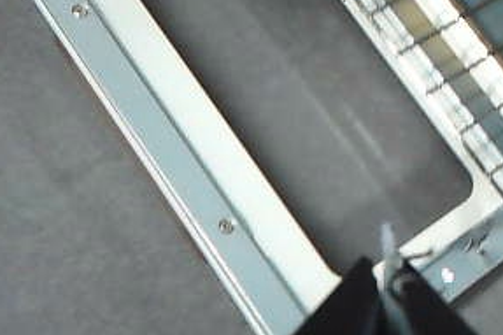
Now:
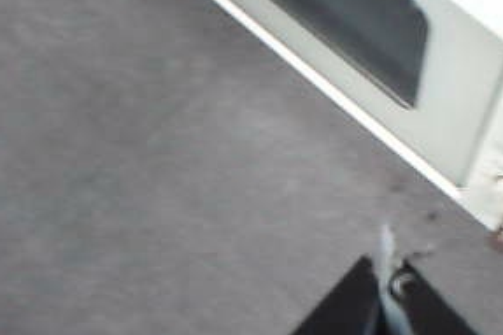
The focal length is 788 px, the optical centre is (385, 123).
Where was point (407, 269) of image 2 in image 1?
on the gripper
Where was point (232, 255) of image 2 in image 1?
[333, 216]
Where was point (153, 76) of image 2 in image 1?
[286, 24]
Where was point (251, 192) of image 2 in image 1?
[360, 161]
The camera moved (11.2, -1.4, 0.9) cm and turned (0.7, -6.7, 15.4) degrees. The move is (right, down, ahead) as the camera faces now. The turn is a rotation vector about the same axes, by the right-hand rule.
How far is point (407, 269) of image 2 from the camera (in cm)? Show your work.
Match in image 1: it moves with the camera, so can't triangulate
Depth by eye ≈ 12.5 cm
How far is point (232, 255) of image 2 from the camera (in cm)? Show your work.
Match in image 1: (333, 216)
Lens distortion: small
With the camera's turn undone = (333, 216) rotated by (-0.7, 6.7, -15.4) degrees = (452, 224)
Shift in x = 452 - 232 = 220 px
Pixels from centre = 452 - 385 = 67 px
Depth = (focal length × move right - pixels from centre × move ahead) / shift = (788 × 11.2 - 67 × 0.9) / 220 = (8825.6 - 60.3) / 220 = 8765.3 / 220 = 39.8 cm
